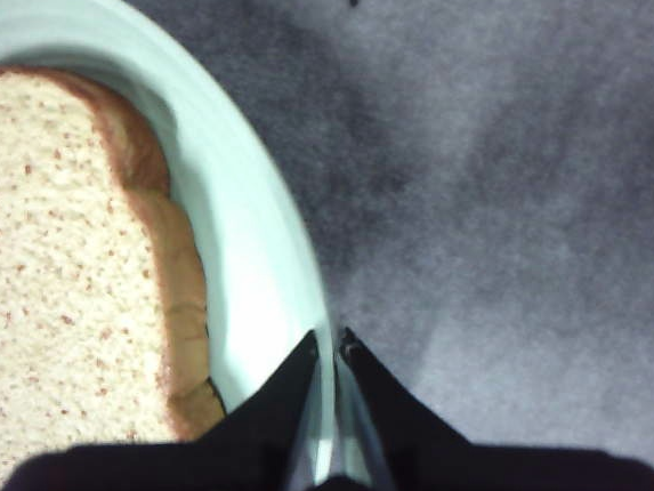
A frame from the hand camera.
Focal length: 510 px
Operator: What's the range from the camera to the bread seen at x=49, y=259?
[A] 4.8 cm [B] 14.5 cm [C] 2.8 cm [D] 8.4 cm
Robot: B
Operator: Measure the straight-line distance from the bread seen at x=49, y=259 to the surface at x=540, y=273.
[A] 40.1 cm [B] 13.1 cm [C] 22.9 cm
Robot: B
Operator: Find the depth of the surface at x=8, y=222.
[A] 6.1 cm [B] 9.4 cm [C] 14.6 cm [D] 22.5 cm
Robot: C
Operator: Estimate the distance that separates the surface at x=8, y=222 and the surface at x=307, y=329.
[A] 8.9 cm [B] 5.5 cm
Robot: A
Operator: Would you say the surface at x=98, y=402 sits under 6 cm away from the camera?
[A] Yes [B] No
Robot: B
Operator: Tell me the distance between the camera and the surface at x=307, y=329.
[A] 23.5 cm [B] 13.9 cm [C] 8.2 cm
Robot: B
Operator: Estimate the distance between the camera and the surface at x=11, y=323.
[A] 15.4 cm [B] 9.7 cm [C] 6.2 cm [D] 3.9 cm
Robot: A
